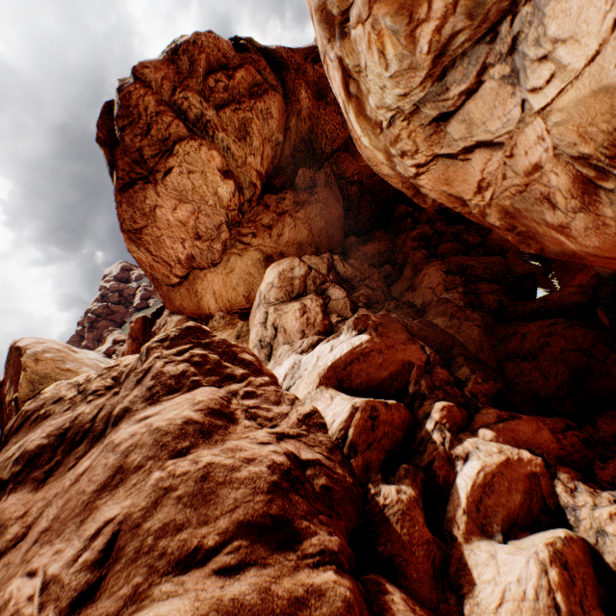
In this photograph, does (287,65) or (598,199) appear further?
(287,65)

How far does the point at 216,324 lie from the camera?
3316 cm

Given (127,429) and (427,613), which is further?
(127,429)

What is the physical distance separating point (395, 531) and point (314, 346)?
10.1 m

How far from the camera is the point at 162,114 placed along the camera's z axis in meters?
24.1

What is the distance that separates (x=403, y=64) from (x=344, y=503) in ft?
48.9

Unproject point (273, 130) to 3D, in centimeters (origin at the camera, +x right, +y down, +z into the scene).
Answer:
(-302, -1572, 2727)

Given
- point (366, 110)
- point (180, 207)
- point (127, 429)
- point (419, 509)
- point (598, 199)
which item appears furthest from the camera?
point (180, 207)

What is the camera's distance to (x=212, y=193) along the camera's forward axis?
1048 inches

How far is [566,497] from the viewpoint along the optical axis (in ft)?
32.7

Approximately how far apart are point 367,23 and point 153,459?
54.5 feet

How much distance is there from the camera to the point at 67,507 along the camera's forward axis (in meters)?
9.14

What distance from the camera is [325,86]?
2778 centimetres

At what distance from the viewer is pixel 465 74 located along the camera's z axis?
9.17 metres

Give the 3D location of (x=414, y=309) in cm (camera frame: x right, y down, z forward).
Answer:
(934, 13, 2705)

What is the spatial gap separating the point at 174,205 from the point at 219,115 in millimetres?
8345

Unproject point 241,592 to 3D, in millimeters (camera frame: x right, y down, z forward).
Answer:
(-1456, 6190, 6703)

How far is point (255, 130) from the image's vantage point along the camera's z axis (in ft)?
86.6

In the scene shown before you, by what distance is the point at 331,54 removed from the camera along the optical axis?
14.3m

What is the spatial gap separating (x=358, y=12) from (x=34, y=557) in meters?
20.1

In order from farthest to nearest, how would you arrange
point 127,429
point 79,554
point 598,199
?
point 127,429 → point 79,554 → point 598,199

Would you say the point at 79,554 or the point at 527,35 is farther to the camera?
the point at 79,554

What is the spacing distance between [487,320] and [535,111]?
16.9m
